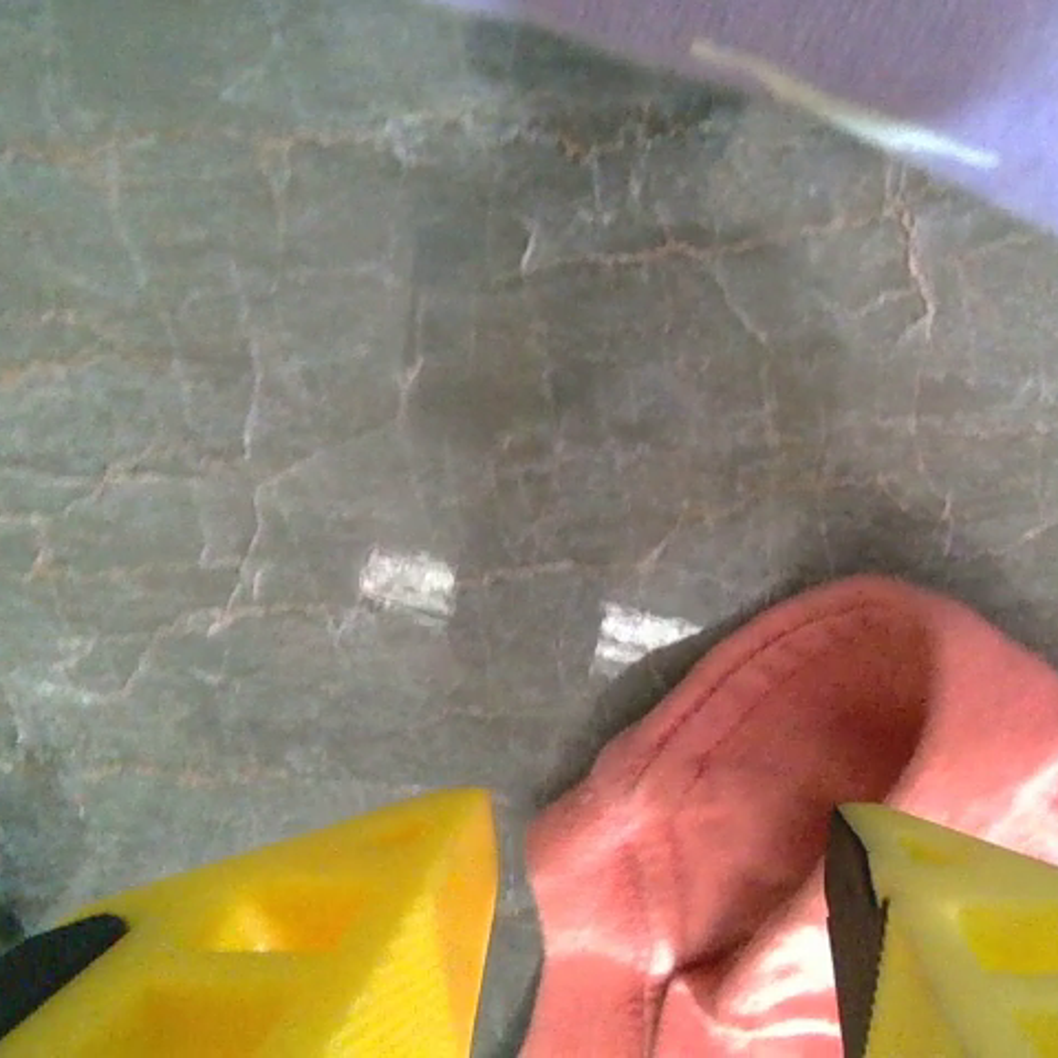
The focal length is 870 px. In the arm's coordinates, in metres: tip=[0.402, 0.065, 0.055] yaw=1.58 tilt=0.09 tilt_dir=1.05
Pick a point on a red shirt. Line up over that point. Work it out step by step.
Red shirt: pixel (946, 750)
Spot straight below the gripper: (638, 639)
Gap right in the picture ≈ 0.040 m
Gap up in the picture ≈ -0.006 m
Picture right, in the arm's axes = (cos(yaw), sin(yaw)) = (cos(1.58), sin(1.58)) = (-0.009, 1.000)
Picture up, in the arm's axes = (-sin(yaw), cos(yaw)) = (-1.000, -0.009)
Move = gap right × picture right + gap up × picture up = 0.040 × (-0.009, 1.000) + (-0.006) × (-1.000, -0.009) = (0.006, 0.040) m
Target = tip + move = (0.402, 0.065) + (0.006, 0.040) = (0.408, 0.105) m
Distance to move = √(0.006² + 0.040²) = 0.040 m
Lined up to begin with (within 0.02 m)? 0.040 ≥ 0.02, so no
